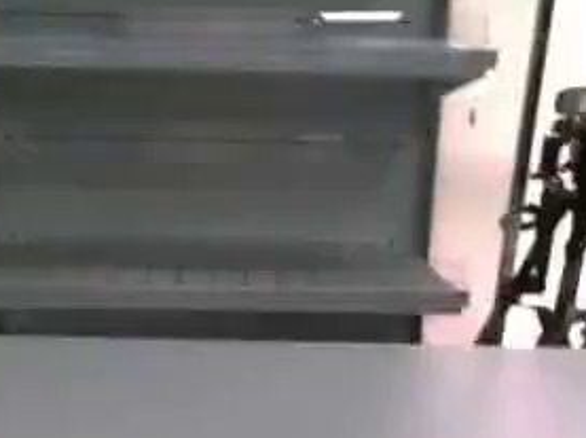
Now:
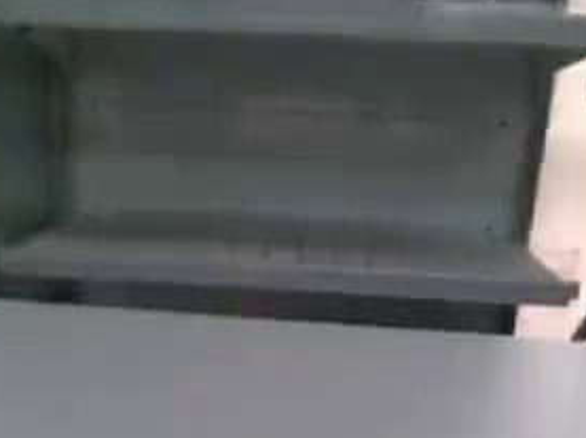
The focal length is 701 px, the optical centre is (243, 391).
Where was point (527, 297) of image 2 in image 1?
[430, 306]
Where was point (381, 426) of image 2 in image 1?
[260, 430]
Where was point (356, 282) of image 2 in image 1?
[265, 300]
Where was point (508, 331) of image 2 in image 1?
[415, 339]
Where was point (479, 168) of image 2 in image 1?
[378, 188]
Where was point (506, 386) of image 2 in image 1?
[378, 388]
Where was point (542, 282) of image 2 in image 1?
[443, 292]
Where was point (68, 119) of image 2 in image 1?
out of view
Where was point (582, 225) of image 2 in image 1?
[478, 237]
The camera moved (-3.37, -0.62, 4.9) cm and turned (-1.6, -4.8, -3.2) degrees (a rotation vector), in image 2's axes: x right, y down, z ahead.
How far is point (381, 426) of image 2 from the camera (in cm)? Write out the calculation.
Match in image 1: (260, 430)
Lens distortion: small
With the camera's turn undone = (260, 430) rotated by (1.6, 4.8, 3.2) degrees = (317, 413)
Parallax in x = 317 - 381 = -64 px
Pixels from centre = 317 - 243 = 74 px
Depth = (focal length · move right - pixels from centre · move ahead) / parallax = (701 · (-3.37) - 74 · 4.9) / (-64) = (-2362.37 - 362.6) / (-64) = -2724.97 / (-64) = 42.6 cm
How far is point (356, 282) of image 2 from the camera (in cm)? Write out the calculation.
Match in image 1: (265, 300)
Lens distortion: small
With the camera's turn undone = (265, 300) rotated by (1.6, 4.8, 3.2) degrees = (330, 282)
Parallax in x = 330 - 356 = -26 px
Pixels from centre = 330 - 243 = 87 px
Depth = (focal length · move right - pixels from centre · move ahead) / parallax = (701 · (-3.37) - 87 · 4.9) / (-26) = (-2362.37 - 426.3) / (-26) = -2788.67 / (-26) = 107.3 cm
